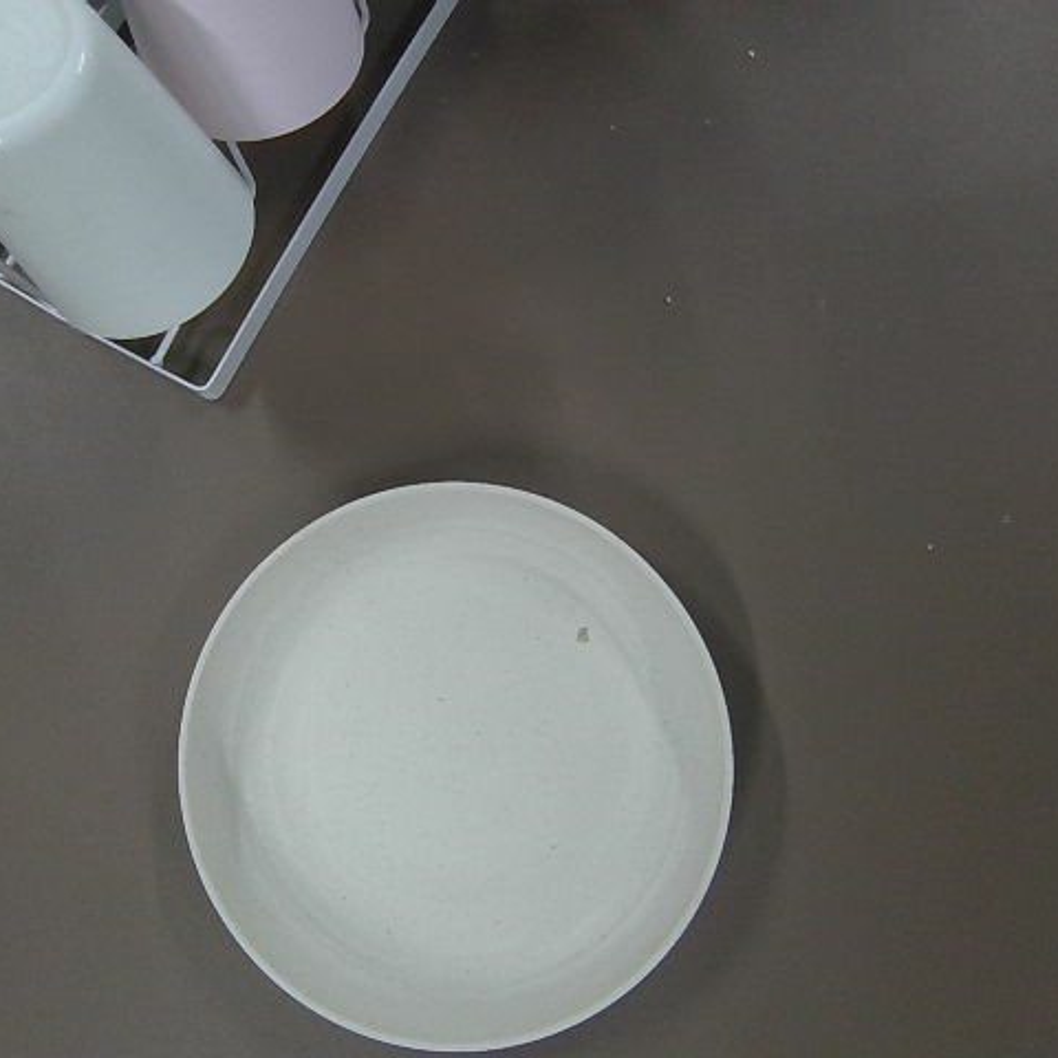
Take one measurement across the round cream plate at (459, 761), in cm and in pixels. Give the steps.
True span ≈ 19.7 cm
Opposite edges: (179, 767), (732, 767)
Span in pixels = 732 - 179 = 553 px
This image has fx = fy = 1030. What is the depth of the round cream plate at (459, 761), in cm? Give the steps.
Depth = focal length · true span / span in pixels = 1030 · 19.7 / 553 = 36.7 cm
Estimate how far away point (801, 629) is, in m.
0.39
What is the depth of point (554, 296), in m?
0.41
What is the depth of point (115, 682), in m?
0.41
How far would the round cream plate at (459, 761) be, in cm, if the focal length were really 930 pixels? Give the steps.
Depth = focal length · true span / span in pixels = 930 · 19.7 / 553 = 33.1 cm
